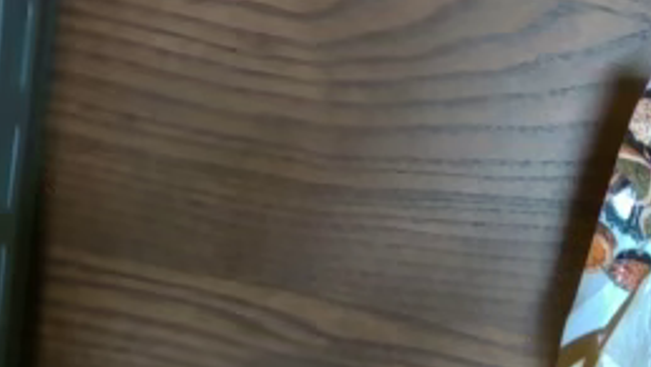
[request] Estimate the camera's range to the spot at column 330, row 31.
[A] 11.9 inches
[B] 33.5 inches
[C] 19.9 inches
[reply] A
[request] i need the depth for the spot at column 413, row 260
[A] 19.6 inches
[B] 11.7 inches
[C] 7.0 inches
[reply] B
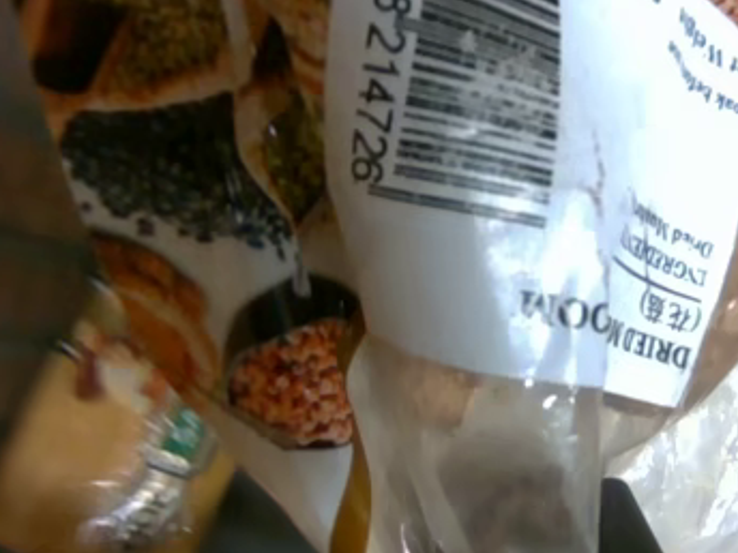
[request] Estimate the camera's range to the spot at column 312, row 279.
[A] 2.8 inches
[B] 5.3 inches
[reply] A
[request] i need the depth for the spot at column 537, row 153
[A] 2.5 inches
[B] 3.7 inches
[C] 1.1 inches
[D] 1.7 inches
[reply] A
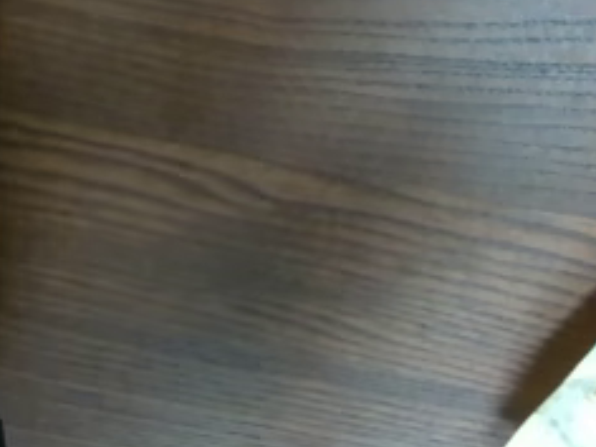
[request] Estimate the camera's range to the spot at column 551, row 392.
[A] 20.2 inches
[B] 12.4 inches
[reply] B
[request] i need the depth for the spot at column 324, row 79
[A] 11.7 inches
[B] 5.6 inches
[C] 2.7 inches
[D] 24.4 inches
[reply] A
